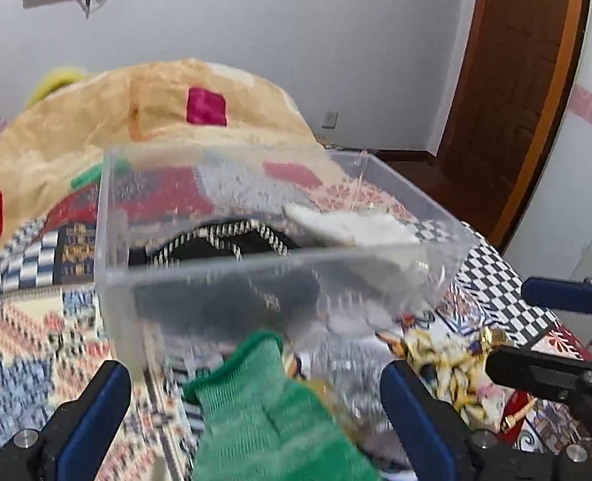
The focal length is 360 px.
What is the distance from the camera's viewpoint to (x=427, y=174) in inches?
88.34

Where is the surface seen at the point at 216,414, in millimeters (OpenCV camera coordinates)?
(-33, 74, 138)

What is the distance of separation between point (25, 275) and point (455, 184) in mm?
2400

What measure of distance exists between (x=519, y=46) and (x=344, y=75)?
1072 mm

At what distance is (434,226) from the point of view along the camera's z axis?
287 mm

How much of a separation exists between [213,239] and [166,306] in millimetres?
89

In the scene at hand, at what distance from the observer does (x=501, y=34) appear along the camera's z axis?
1609mm

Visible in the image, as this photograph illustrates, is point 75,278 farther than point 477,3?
No

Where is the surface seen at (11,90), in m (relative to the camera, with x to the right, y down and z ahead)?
(-1.099, -0.639, 1.004)

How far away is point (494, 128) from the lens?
1.84 meters

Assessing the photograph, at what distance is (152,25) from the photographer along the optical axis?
3.853 ft

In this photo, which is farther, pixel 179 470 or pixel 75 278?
pixel 75 278

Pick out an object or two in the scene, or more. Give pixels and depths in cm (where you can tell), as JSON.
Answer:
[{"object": "white cloth", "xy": [355, 231], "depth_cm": 28.0}, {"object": "clear box", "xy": [256, 243]}, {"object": "bedspread", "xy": [33, 359], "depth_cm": 16.5}, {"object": "green glove", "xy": [274, 459], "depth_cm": 10.8}]

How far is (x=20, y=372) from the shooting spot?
155mm

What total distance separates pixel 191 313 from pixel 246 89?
2.276ft

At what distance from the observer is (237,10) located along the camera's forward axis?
4.252 feet

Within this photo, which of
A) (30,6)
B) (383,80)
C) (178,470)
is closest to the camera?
(178,470)

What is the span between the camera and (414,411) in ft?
0.28
